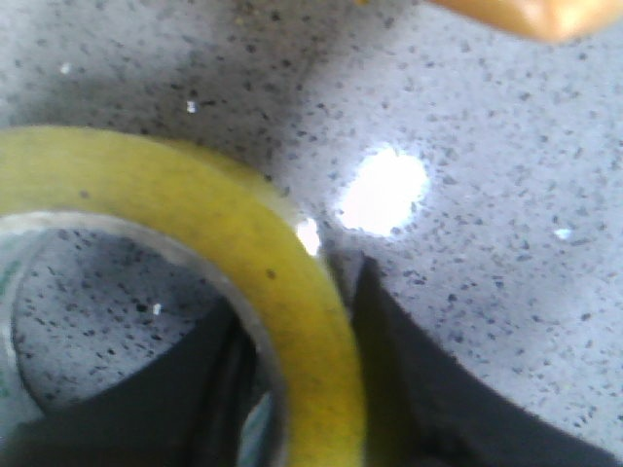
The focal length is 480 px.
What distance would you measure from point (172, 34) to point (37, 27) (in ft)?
0.116

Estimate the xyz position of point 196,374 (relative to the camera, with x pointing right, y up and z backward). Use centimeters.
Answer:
(-1.8, -2.5, -7.5)

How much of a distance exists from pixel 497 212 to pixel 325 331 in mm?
72

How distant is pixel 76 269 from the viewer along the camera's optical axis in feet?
0.440

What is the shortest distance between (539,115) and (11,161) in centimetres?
12.6

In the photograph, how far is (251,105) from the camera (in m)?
0.130

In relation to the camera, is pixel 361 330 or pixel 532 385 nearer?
pixel 361 330

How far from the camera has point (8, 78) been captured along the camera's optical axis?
0.128 m

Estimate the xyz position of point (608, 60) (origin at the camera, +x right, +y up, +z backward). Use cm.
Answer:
(8.1, 4.1, -13.1)

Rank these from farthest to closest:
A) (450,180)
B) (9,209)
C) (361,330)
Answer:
(450,180) > (361,330) > (9,209)

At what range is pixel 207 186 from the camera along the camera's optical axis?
85 millimetres

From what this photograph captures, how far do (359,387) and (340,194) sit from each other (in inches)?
2.23

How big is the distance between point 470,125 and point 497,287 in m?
0.047

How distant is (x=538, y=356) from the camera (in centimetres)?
14.0

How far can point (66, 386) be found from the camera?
13.8 cm

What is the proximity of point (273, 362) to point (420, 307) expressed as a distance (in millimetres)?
62

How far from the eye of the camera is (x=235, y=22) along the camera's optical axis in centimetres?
12.8

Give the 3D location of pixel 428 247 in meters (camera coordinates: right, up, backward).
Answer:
(0.033, -0.010, -0.136)

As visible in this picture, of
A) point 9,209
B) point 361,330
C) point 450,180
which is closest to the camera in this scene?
point 9,209

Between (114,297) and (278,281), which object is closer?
(278,281)

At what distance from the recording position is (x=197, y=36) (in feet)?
0.419

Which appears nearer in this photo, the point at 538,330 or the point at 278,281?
the point at 278,281

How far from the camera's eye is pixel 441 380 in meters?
0.077
